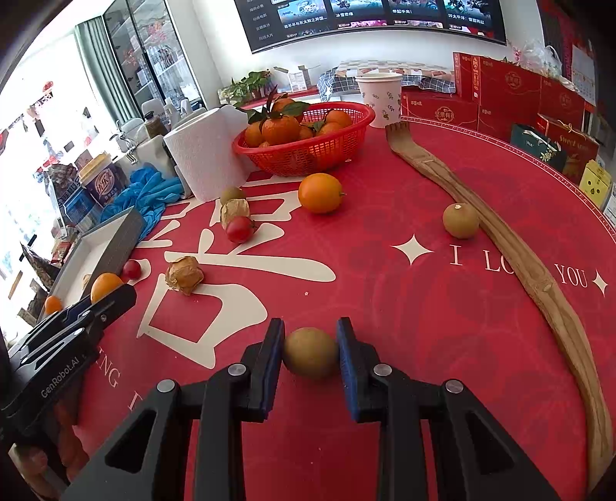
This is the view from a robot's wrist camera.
Prompt: In this picture, how far from the camera is the spot at (311, 63)? A rough figure will do.
Response: 131 cm.

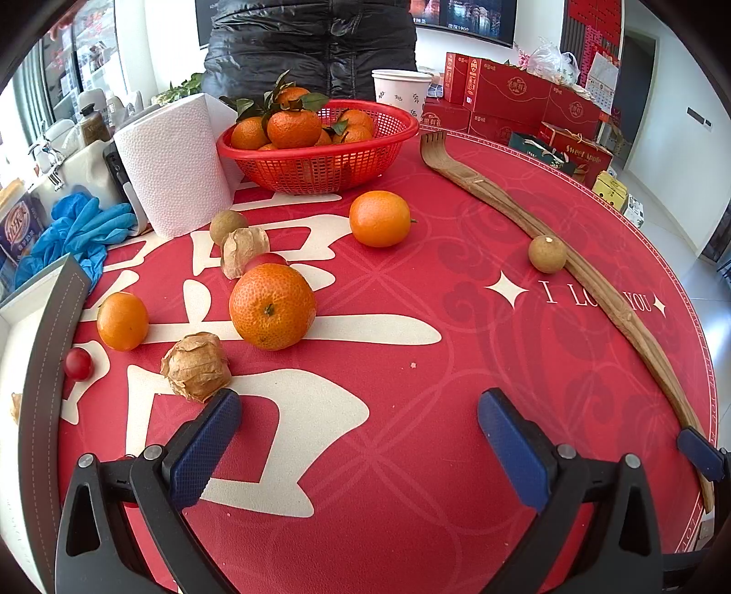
Prompt: In this picture, how far from the camera is the spot at (206, 192)? A rough figure will do.
Response: 17 cm.

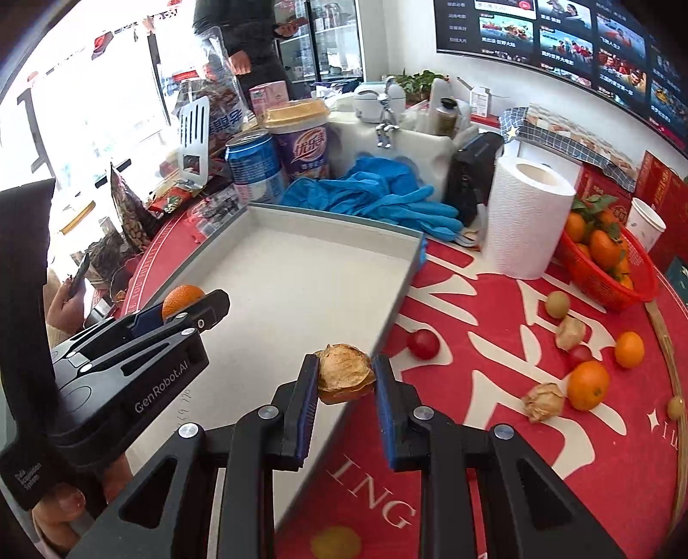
Prompt: In this picture, how far from the camera is the spot at (506, 214)? A rough figure will do.
Response: 19 cm.

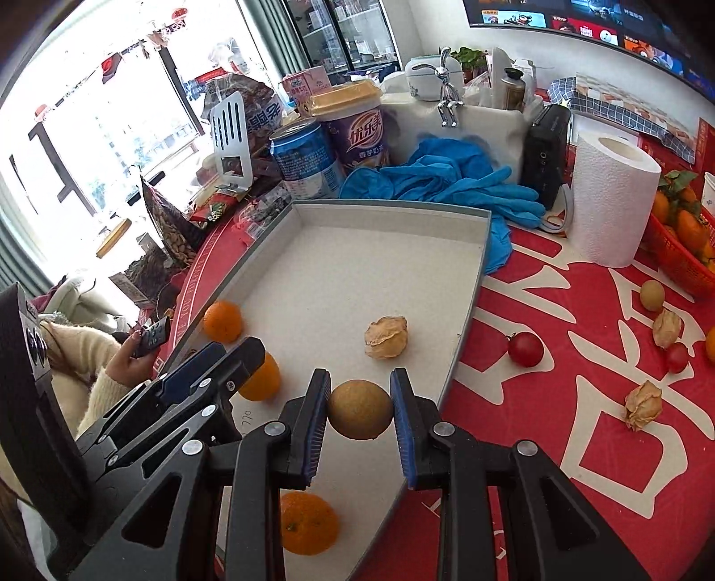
Prompt: In this picture, how far from the camera is the spot at (518, 112)? A rough figure will do.
Response: 17 cm.

